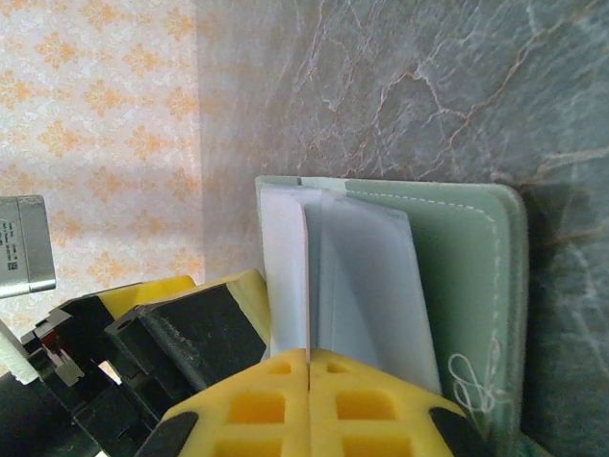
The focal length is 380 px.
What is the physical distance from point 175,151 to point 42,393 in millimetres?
552

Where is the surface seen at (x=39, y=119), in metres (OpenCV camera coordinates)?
(-0.416, -0.171, 0.589)

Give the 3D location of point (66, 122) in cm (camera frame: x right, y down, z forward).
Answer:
(-38.1, -17.0, 60.2)

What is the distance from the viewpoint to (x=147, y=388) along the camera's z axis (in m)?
0.145

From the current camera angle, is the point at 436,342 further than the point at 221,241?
No

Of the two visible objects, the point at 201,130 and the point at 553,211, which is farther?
the point at 201,130

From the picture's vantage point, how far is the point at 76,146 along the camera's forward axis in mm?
607

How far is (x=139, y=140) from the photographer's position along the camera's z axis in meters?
0.639

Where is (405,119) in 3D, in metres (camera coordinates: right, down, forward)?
(0.024, -0.026, 0.090)

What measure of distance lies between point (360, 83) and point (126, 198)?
0.609 meters

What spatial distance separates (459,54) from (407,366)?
0.223ft

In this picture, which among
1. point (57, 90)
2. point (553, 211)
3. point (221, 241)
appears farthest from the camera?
point (57, 90)

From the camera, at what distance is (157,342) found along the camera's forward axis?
0.484 feet

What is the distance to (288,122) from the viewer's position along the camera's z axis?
0.177m

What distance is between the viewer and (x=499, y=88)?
6.4 centimetres

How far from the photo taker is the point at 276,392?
7.1cm

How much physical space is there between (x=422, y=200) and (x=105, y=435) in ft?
0.494

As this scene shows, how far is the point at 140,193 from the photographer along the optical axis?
2.100ft

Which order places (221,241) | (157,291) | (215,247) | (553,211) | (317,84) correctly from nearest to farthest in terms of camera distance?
1. (553,211)
2. (317,84)
3. (157,291)
4. (221,241)
5. (215,247)

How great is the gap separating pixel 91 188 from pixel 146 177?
0.281ft

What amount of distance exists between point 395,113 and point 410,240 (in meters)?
0.033

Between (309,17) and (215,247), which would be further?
(215,247)

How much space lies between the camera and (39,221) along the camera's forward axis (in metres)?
0.163
